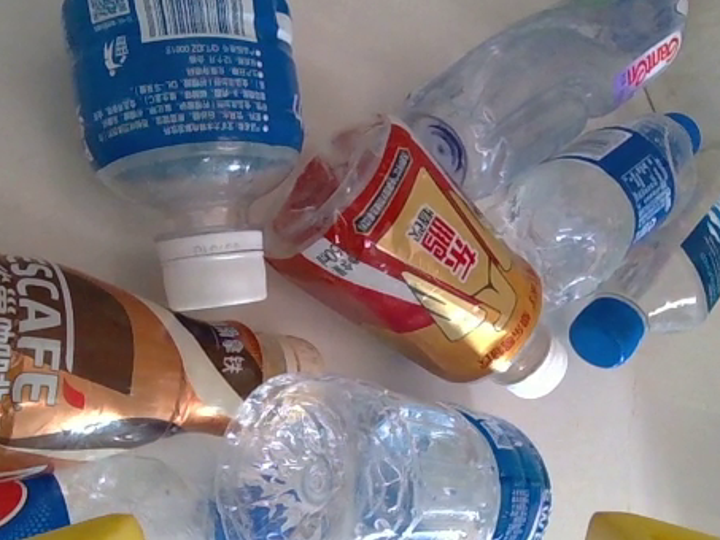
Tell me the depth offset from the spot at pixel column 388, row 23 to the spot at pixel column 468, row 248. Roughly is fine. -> approx. -2 inches
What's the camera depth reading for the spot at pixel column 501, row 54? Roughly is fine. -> approx. 10 inches
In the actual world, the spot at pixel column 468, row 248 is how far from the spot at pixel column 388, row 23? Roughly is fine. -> approx. 5 inches
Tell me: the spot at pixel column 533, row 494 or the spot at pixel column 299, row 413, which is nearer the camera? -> the spot at pixel column 299, row 413
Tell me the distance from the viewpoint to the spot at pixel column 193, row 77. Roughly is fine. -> approx. 6 inches
